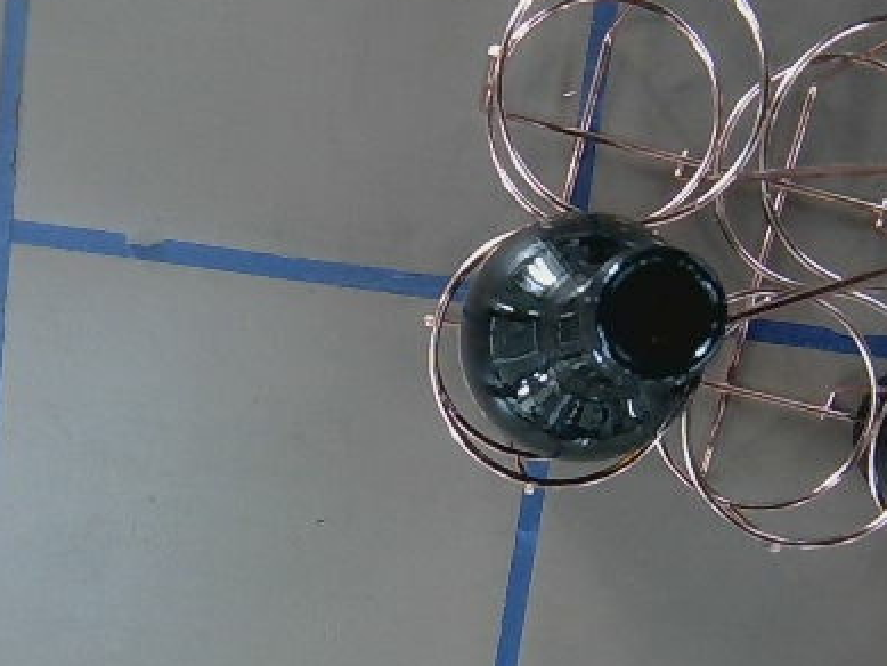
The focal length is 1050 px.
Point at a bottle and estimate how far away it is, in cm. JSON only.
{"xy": [593, 320], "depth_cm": 20.5}
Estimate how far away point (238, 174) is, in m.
0.448
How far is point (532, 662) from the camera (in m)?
0.481
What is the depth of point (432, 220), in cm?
45.0
